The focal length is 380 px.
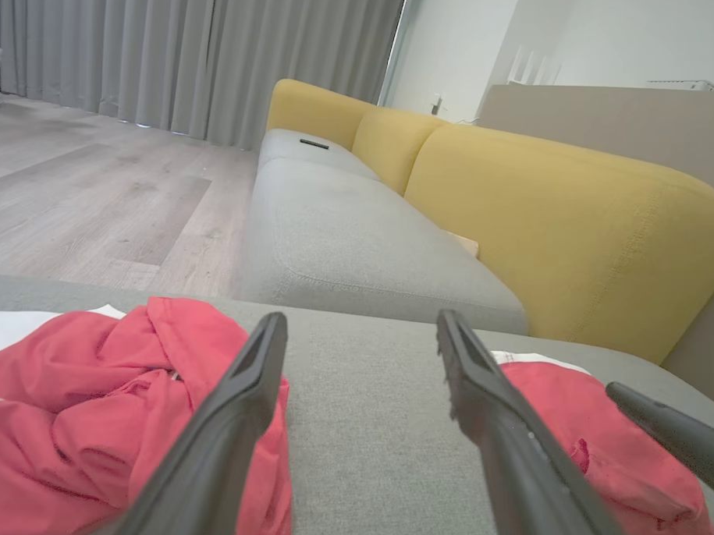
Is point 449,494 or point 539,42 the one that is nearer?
point 449,494

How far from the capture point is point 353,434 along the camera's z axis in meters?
0.273

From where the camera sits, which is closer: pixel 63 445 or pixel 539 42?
pixel 63 445

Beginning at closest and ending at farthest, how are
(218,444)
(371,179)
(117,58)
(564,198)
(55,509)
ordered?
(218,444) → (55,509) → (564,198) → (371,179) → (117,58)

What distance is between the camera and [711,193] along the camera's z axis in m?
0.692

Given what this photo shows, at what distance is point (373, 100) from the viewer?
11.808ft

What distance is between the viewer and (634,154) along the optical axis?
1.030m

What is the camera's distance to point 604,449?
26.9 centimetres

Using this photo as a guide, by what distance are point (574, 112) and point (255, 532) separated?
4.907ft

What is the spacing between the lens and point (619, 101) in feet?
3.654

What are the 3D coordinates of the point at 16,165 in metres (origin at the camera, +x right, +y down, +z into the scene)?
(-1.477, -0.445, 1.635)

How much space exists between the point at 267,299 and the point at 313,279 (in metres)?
0.087

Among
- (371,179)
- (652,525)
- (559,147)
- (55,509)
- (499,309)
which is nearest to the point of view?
(55,509)

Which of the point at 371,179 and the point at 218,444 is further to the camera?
the point at 371,179

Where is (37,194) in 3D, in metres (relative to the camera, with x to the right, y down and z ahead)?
(-1.203, -0.276, 1.423)

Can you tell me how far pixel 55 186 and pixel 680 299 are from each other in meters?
2.078

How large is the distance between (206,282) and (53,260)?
0.412 m

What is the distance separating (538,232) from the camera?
0.876 m

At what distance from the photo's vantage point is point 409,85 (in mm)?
2843

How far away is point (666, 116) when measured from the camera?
96.7cm

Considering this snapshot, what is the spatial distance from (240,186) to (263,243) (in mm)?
1687

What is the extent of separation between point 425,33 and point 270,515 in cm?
312.5

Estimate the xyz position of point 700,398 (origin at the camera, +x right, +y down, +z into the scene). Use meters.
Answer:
(0.524, 0.199, 0.548)
